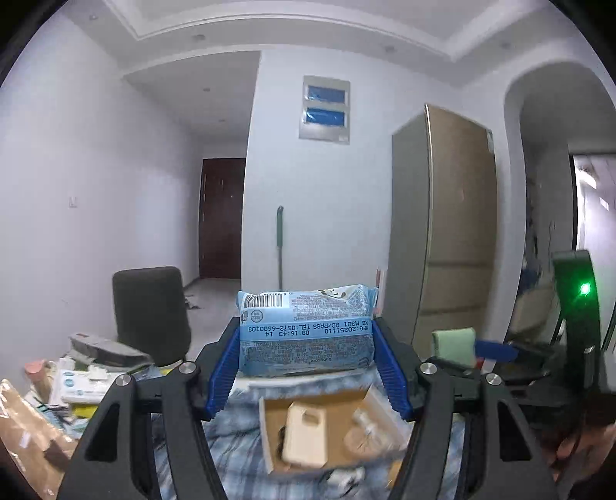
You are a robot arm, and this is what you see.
> Give me the depth of point column 162, row 117. Measure in feet.
Roughly 6.7 feet.
> how far apart point column 173, row 137 and point column 214, row 202
Measure in feet.
My estimate is 5.0 feet.
> Out of point column 283, row 320 and point column 364, row 189, which one is the farther away?
Point column 364, row 189 is farther.
> Quick one: how much further out is point column 173, row 137 than point column 108, row 289? Measure in feet.
It's 3.1 feet deeper.
> Depth-wise, how much farther is point column 214, row 202 than point column 324, row 117? Measure in feet.
I'd say 8.2 feet.
> Measure the straight-line distance from point column 283, row 320 to point column 162, row 117. Measure in feet.
~10.1 feet
